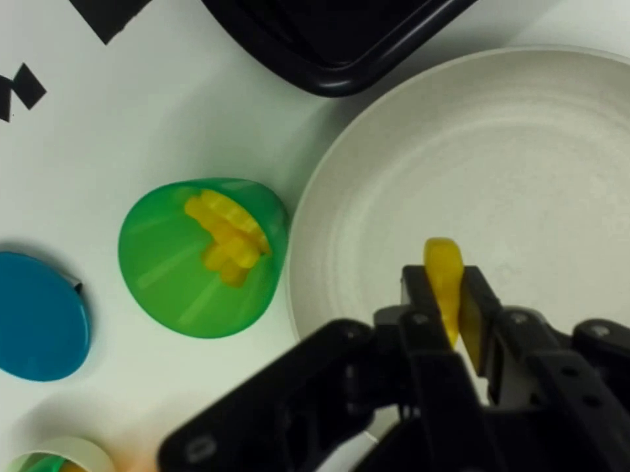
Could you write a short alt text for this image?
A black gripper holding a yellow piece above a pale plate, next to a green cup.

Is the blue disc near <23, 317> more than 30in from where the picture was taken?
No

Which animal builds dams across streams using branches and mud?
Beavers build dams across streams with branches and mud.

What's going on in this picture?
A black robotic gripper holds a small yellow object over an off-white plate, beside a green cup with more yellow pieces inside, a blue round object and part of a black container on a white surface.

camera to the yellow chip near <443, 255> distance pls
6.5in

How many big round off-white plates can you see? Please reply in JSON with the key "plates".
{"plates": 1}

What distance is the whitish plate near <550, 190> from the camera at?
10.3in

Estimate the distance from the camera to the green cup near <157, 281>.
10.1in

